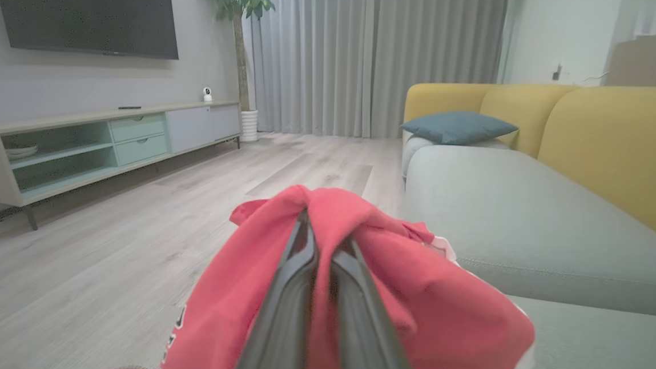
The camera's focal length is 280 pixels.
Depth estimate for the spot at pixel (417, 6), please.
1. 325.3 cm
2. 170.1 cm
1. 325.3 cm
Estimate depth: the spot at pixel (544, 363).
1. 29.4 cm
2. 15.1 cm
1. 29.4 cm
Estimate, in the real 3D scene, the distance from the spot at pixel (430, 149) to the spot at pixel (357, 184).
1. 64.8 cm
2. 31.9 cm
1. 64.8 cm
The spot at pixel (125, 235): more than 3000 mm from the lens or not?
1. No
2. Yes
1. No
